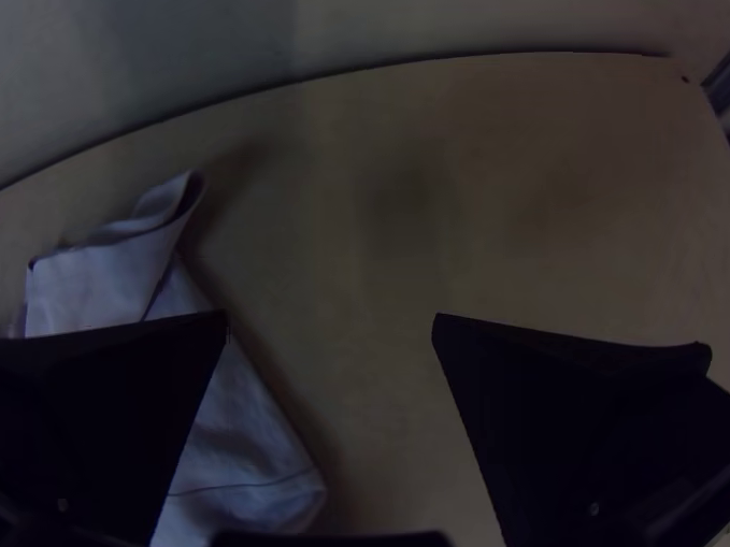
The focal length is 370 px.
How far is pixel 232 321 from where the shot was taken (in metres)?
0.16

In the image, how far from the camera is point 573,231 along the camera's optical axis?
6.09 inches

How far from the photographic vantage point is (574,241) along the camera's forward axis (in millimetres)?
154

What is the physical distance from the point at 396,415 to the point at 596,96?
198mm

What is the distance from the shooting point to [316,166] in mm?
164

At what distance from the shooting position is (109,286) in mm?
140

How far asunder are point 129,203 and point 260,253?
0.269 ft

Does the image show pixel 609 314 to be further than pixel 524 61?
No

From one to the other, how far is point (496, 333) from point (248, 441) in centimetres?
11.3

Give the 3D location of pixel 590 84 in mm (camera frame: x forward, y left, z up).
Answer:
(165, -135, 104)

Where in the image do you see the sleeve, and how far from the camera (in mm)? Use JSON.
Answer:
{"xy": [105, 278], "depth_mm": 138}

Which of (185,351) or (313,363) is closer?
(185,351)

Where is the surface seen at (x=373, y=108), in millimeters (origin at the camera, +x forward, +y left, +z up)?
(167, -5, 80)

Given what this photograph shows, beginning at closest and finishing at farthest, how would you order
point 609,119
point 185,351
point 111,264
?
point 185,351
point 111,264
point 609,119

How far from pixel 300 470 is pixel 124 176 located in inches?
6.87

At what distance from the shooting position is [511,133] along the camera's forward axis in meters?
0.16

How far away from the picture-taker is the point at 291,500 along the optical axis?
0.14 m

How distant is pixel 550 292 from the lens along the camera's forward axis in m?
0.15
